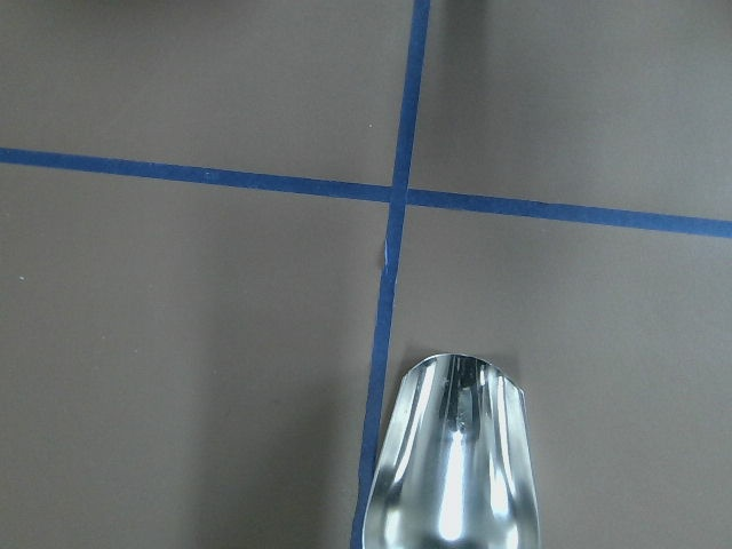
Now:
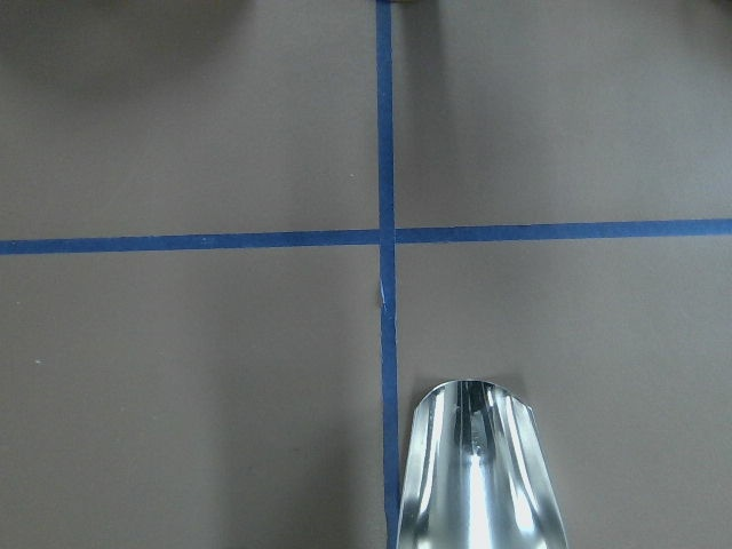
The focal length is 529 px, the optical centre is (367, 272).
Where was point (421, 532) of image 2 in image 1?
[392, 501]
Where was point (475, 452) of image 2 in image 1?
[458, 428]
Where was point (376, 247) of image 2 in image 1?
[386, 206]
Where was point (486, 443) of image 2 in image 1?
[471, 421]
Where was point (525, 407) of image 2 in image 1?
[517, 390]
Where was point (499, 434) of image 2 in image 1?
[486, 413]
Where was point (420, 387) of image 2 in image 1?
[411, 355]
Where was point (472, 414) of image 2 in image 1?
[461, 390]
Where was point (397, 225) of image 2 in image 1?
[411, 186]
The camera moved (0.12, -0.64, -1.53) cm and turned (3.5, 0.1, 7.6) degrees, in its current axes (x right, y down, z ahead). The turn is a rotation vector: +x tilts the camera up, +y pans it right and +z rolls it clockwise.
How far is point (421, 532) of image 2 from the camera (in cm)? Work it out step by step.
Same point in image 1: (392, 501)
Lens distortion: small
With the camera's turn undone = (392, 501) rotated by (-3.5, -0.1, -7.6) degrees = (425, 535)
Disparity in x = 425 - 421 = 4 px, too small to triangulate
Estimated depth ≈ 31.5 cm
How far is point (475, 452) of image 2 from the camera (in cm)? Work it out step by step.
Same point in image 1: (458, 428)
Lens distortion: small
With the camera's turn undone = (458, 428) rotated by (-3.5, -0.1, -7.6) degrees = (481, 450)
Disparity in x = 481 - 475 = 6 px, too small to triangulate
Estimated depth ≈ 32.1 cm
